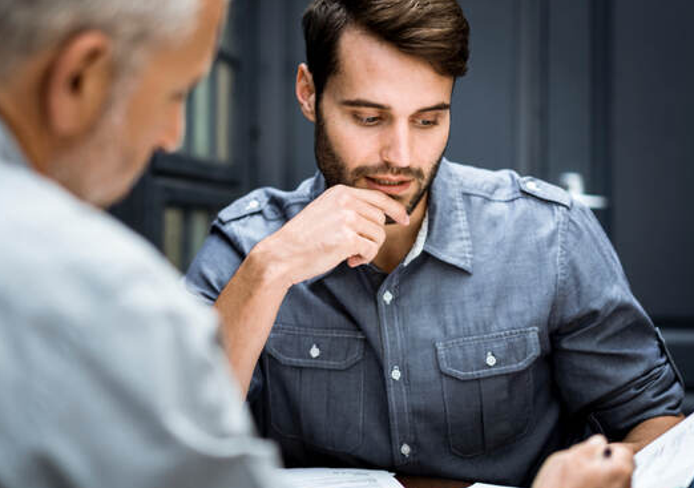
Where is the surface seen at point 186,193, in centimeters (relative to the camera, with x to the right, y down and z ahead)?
(-44, -14, 233)

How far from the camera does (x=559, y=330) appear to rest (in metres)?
1.35

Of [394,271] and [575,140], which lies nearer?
[394,271]

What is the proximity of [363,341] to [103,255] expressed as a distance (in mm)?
905

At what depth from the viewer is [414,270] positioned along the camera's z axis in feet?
4.55

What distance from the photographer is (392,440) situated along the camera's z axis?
132 centimetres

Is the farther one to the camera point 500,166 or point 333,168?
point 500,166

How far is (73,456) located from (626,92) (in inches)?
94.2

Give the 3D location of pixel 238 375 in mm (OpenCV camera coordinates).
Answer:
(-161, 195, 1271)

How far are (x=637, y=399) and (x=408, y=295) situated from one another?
0.39 metres

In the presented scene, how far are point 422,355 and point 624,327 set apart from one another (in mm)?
320

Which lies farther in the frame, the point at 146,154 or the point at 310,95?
the point at 310,95

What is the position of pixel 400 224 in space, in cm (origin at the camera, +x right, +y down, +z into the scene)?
(9, -3, 140)

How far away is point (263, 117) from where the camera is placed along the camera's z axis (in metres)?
2.83

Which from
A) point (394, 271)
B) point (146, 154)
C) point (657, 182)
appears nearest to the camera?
point (146, 154)

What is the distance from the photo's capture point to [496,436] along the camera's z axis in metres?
1.34

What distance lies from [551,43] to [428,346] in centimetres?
162

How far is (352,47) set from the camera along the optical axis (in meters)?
1.42

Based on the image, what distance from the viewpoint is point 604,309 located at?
1.32 m

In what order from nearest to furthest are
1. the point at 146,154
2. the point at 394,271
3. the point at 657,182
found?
1. the point at 146,154
2. the point at 394,271
3. the point at 657,182

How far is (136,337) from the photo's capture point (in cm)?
47

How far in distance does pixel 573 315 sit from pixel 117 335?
3.22 feet

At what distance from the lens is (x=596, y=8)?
2629mm
